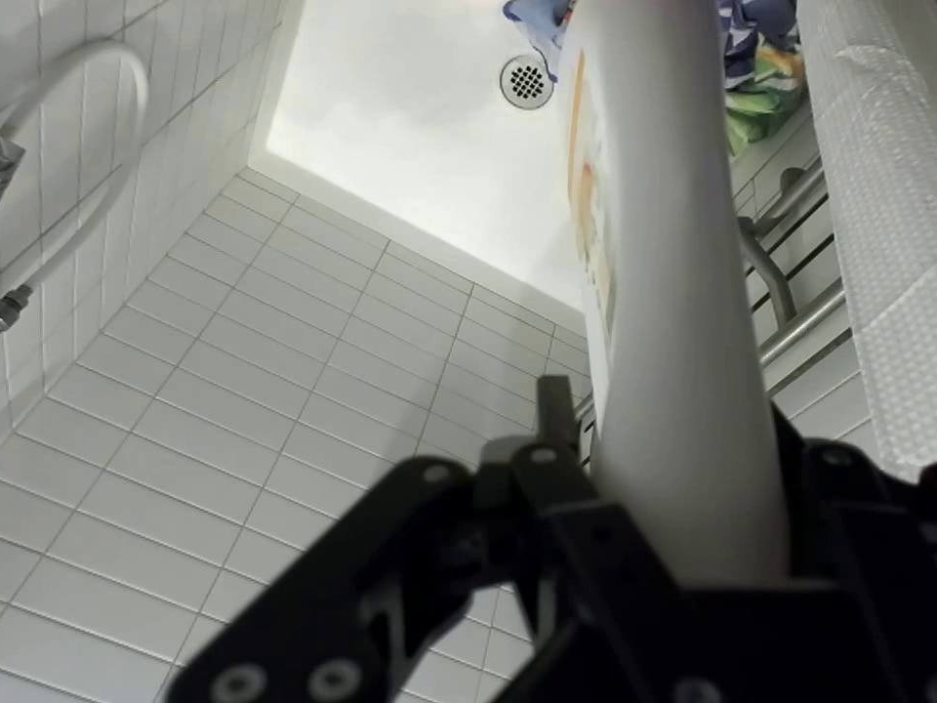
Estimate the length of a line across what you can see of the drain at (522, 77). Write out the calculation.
True size ≈ 11.4 cm
Opposite edges: (515, 57), (533, 108)
Apparent size = √((533 − 515)² + (108 − 57)²) = 54 px
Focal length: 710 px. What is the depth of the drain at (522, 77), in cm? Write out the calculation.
Depth = focal length × true size / apparent size = 710 × 11.4 / 54 = 149.9 cm
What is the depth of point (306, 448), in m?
1.334
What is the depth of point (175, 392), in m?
1.281
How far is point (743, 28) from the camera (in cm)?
125.0
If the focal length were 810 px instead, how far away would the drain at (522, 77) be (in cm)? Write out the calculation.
Depth = focal length × true size / apparent size = 810 × 11.4 / 54 = 171.0 cm
